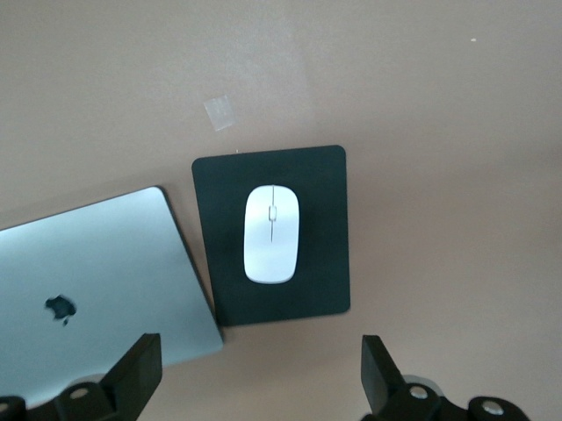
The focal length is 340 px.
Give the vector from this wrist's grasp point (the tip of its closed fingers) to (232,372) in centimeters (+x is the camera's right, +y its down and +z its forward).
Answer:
(-5.6, 14.0, 26.9)

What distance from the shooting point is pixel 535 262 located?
1.382 ft

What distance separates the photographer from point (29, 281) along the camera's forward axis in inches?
14.32

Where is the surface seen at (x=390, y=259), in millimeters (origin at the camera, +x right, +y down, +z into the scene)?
(127, 53, 405)

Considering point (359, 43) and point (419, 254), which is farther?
point (419, 254)

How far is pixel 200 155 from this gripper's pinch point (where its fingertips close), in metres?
0.238

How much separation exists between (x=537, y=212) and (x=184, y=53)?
433 millimetres

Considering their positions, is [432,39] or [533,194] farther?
[533,194]

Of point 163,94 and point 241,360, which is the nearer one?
point 163,94

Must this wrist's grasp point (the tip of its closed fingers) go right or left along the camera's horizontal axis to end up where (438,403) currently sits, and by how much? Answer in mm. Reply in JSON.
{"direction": "right", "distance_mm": 56}

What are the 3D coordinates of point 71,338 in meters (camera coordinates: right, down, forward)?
(-0.244, 0.144, 0.388)

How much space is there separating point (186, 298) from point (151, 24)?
28.2 centimetres

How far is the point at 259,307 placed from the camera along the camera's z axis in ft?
1.338

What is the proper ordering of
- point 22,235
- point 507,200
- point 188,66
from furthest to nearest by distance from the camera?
point 507,200
point 22,235
point 188,66

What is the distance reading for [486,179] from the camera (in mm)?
384

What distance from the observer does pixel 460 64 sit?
0.346m

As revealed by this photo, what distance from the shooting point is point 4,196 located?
1.144 ft

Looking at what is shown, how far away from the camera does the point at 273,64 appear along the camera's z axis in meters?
0.333

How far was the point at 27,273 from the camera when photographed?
36.1 centimetres

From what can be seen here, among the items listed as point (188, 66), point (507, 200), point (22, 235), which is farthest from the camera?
point (507, 200)

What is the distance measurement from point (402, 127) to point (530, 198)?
183mm

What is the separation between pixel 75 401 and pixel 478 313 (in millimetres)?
466

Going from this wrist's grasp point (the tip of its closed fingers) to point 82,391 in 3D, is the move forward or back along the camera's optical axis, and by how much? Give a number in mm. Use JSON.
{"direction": "back", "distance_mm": 60}

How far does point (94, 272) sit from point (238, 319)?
0.170m

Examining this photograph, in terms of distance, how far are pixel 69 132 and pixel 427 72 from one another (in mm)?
366

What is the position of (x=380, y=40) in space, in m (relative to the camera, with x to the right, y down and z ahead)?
(0.096, -0.172, 0.334)

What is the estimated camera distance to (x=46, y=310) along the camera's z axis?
1.229 feet
